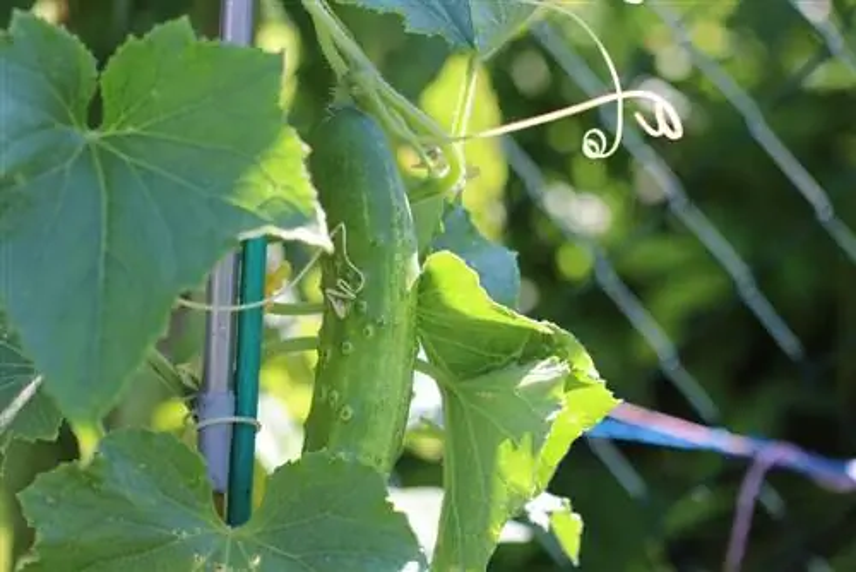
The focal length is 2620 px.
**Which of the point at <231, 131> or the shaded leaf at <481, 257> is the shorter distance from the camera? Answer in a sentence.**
The closer one is the point at <231, 131>.

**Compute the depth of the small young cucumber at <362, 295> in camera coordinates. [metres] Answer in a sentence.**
It's 0.951 metres away.

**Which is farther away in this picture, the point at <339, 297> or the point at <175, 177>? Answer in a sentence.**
The point at <339, 297> is the more distant one.

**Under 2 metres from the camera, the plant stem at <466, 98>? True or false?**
true

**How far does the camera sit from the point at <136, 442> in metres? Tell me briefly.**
Looks like 0.914 metres.

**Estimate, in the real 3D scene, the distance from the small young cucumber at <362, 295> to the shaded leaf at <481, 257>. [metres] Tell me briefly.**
Looks like 0.148 metres.

